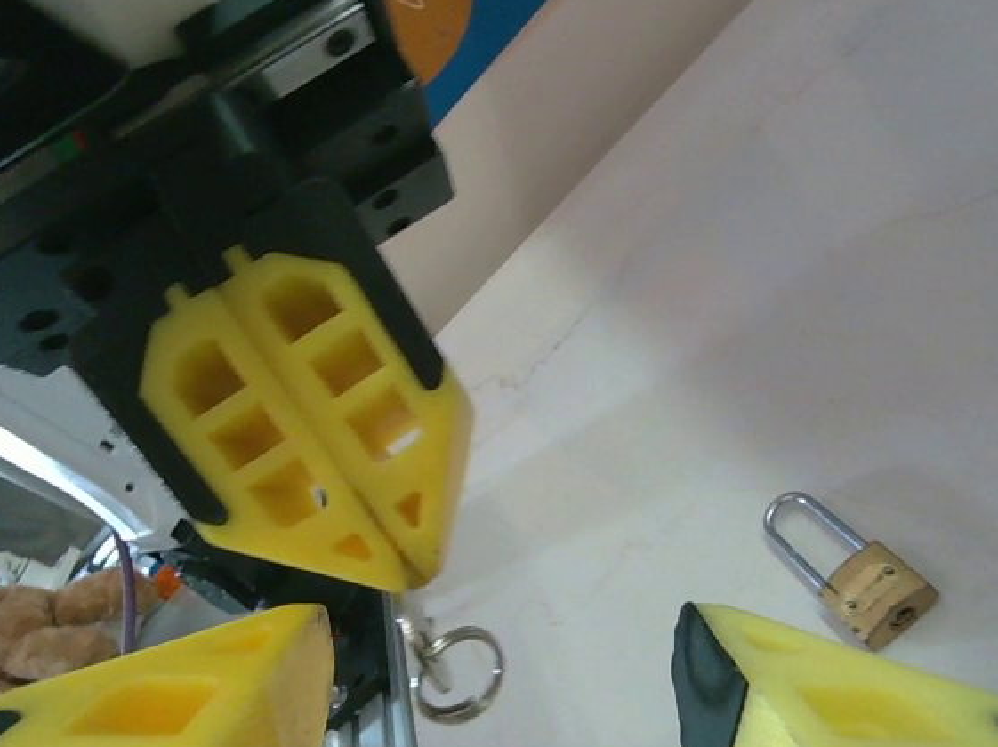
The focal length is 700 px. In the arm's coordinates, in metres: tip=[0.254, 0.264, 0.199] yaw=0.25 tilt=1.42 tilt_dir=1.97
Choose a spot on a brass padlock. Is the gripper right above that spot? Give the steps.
Brass padlock: pixel (860, 575)
Where the gripper would land: below the picture
Gap right in the picture: about 0.010 m
Gap up in the picture: about 0.100 m
Picture right, in the arm's axes = (cos(yaw), sin(yaw)) = (cos(0.25), sin(0.25)) = (0.969, 0.247)
Picture up, in the arm's axes = (-sin(yaw), cos(yaw)) = (-0.247, 0.969)
Move = gap right * picture right + gap up * picture up = 0.010 * (0.969, 0.247) + 0.100 * (-0.247, 0.969) = (-0.015, 0.099) m
Goal = tip + move = (0.254, 0.264) + (-0.015, 0.099) = (0.239, 0.363) m
Distance to move = sqrt((-0.015)^2 + 0.099^2) = 0.100 m
Lined up (within 0.02 m)? 0.100 >= 0.02, so no
